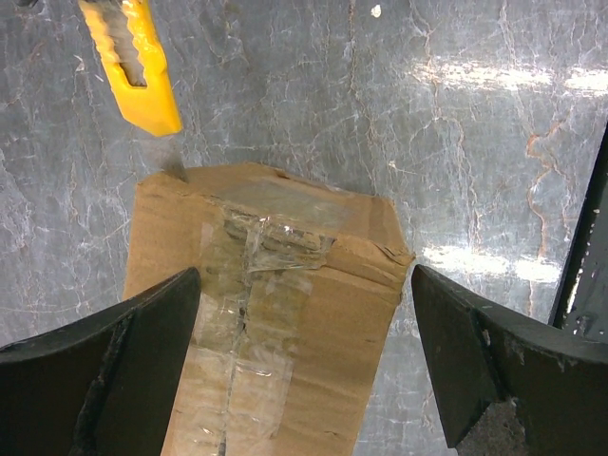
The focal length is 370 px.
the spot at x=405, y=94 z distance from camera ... 0.245 m
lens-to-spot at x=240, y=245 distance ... 0.156 m
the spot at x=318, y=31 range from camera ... 0.247 m
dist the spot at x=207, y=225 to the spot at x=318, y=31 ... 0.166 m
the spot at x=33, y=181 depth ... 0.316 m
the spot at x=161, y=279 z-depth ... 0.161 m
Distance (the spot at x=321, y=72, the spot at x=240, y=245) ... 0.153 m
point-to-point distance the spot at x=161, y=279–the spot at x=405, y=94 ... 0.189 m
